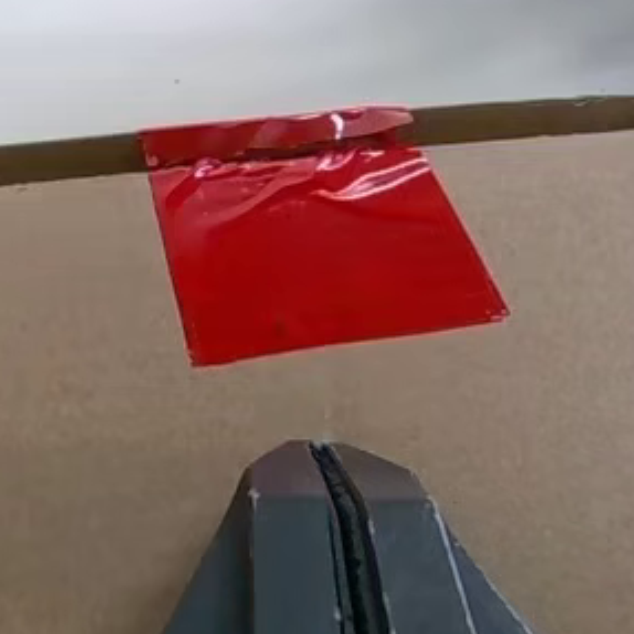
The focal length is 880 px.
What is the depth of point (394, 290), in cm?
12.1
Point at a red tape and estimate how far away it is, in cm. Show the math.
Position in the image: (334, 244)
Opposite edges: (165, 250), (451, 207)
Size in the image = sqrt((451 - 165)**2 + (250 - 207)**2) = 289 px
Actual size ~ 4.4 cm
Distance from the camera = focal length * actual size / size in the image = 880 * 4.4 / 289 = 13.4 cm
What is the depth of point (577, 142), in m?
0.142
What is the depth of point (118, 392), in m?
0.109
